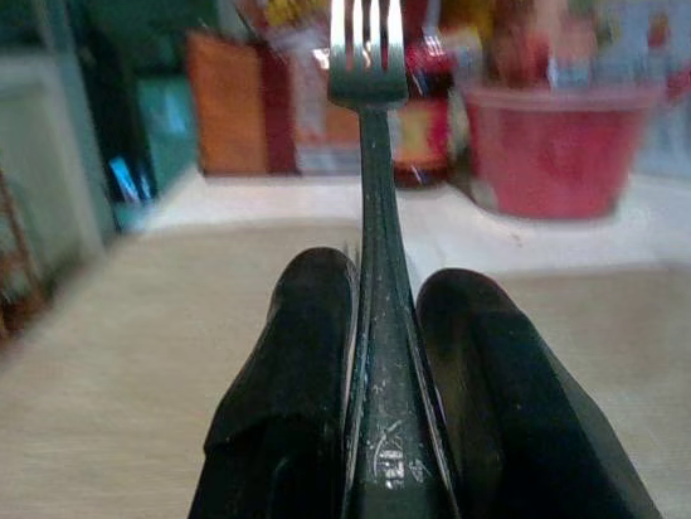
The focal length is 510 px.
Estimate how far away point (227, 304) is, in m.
0.24
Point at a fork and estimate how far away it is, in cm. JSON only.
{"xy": [400, 505], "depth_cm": 6.4}
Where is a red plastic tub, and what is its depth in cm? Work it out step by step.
Location: (554, 153)
Endpoints: (473, 153), (636, 152)
Size in the image = sqrt((636 - 473)^2 + (153 - 152)^2) = 163 px
Real size: about 10.0 cm
Distance = focal length * real size / size in the image = 510 * 10.0 / 163 = 31.3 cm
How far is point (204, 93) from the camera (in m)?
0.42
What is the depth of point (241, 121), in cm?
42.6
